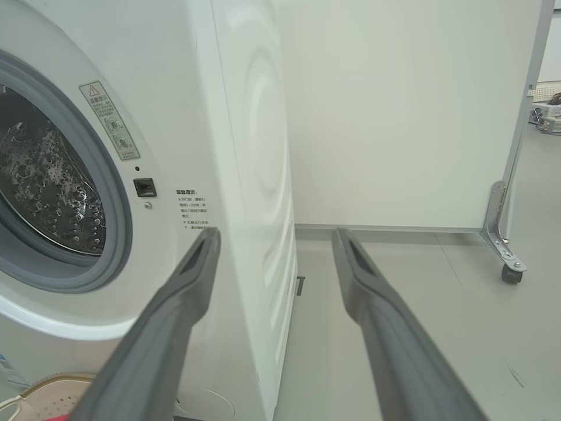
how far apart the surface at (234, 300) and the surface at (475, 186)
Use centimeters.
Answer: 85.9 cm
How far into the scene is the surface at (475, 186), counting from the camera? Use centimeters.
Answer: 88.6 cm
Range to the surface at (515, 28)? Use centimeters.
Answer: 72.7 cm
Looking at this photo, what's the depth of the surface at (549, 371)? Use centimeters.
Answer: 56.6 cm
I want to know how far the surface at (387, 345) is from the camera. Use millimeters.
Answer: 67 mm
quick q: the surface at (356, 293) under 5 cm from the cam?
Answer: no
